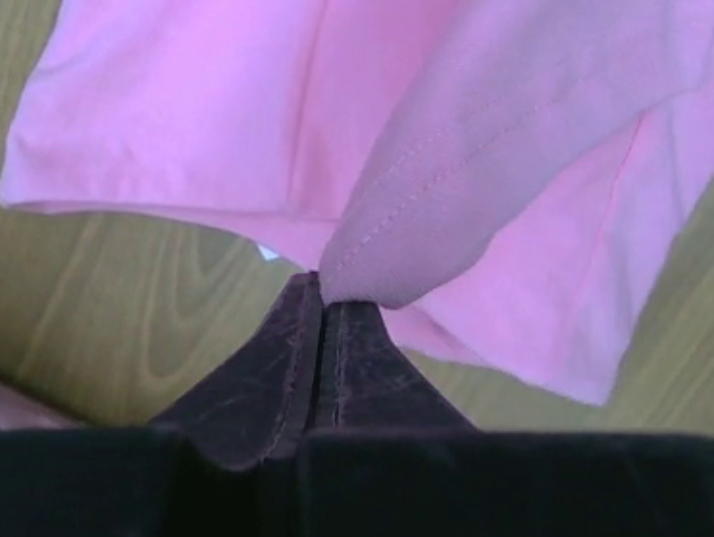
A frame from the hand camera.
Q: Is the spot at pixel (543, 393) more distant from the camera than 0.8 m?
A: no
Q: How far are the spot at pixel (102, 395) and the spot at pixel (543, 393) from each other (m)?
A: 0.193
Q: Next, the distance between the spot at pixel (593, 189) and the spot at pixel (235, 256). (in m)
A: 0.145
